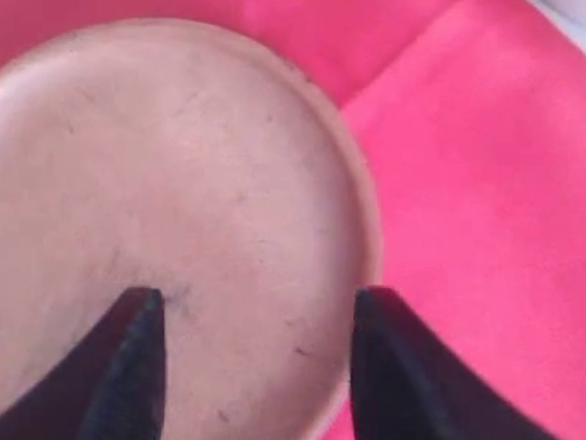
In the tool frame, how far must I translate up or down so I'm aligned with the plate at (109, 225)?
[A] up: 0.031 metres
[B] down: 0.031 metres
B
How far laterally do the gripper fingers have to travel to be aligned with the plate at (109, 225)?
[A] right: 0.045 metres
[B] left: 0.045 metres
B
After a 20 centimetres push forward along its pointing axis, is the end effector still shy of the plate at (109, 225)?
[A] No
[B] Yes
A
